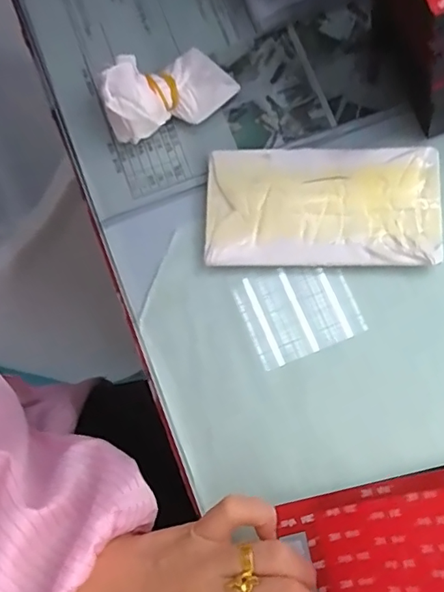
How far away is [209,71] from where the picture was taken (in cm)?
39.4

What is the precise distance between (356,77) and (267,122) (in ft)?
0.237

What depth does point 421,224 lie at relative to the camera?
1.041 feet

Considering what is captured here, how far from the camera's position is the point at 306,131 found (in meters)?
0.373

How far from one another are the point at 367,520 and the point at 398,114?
278mm

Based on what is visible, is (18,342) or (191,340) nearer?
(191,340)

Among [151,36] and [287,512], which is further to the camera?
[151,36]

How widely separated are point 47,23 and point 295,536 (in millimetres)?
403

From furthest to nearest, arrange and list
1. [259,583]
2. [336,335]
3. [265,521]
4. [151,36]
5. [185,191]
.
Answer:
[151,36] → [185,191] → [336,335] → [265,521] → [259,583]

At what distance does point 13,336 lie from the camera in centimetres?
66.1

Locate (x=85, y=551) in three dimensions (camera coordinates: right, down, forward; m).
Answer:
(-0.064, 0.123, 0.238)

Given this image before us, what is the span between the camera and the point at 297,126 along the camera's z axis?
376 mm

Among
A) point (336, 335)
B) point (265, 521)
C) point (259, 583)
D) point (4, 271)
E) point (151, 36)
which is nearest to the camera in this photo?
point (259, 583)

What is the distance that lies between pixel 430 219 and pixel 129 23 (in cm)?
25.9

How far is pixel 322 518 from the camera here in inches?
10.24

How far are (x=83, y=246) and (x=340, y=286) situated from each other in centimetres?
39.6

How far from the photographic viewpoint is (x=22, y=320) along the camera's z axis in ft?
2.156

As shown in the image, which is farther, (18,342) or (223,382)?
(18,342)

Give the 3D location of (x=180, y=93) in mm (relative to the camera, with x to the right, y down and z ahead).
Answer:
(-21, -127, 380)

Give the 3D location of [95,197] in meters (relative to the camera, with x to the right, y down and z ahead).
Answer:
(-0.078, -0.060, 0.384)

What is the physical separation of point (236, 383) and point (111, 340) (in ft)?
1.346

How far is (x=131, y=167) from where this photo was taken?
385 millimetres

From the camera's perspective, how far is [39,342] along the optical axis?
2.218 feet
